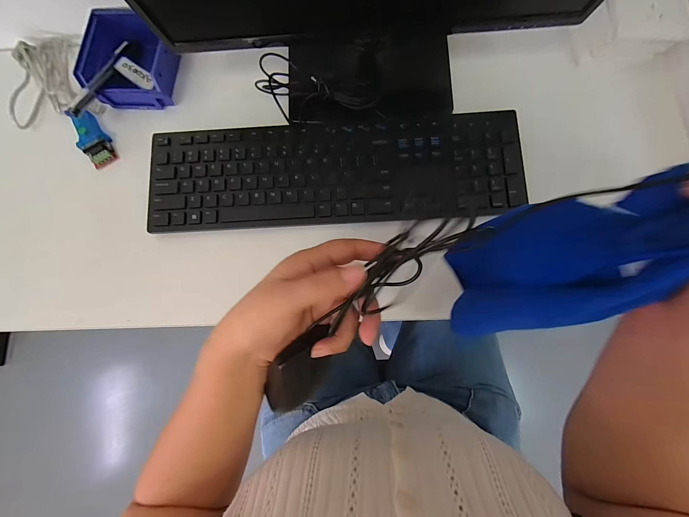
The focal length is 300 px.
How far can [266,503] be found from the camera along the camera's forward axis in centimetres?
21.5

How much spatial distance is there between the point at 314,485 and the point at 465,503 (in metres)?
0.10

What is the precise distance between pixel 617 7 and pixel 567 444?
477 mm

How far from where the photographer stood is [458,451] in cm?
23.0

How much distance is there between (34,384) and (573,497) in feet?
5.70

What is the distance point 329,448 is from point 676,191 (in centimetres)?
27.5

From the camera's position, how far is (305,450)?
0.24m

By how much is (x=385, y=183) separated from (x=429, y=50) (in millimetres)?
197

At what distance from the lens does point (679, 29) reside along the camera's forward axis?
0.34m

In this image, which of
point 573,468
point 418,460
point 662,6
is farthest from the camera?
point 662,6

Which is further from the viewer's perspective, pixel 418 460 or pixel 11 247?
pixel 11 247

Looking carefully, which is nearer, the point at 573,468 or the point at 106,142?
the point at 573,468

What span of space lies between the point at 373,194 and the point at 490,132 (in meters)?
0.16

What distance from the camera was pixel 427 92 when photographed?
0.36 m

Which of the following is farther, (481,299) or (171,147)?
(171,147)

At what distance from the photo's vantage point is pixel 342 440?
25.2cm

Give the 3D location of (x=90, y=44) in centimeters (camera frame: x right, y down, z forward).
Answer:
(-32.1, -27.1, 37.4)

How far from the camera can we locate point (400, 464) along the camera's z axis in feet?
0.73

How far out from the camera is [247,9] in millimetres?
416

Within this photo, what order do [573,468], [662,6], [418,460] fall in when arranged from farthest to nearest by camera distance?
[662,6]
[573,468]
[418,460]

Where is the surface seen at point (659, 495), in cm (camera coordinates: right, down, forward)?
(23.5, 17.7, 22.0)

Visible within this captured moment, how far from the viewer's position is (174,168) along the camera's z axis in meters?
0.35

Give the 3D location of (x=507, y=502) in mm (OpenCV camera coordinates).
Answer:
(108, 161, 195)
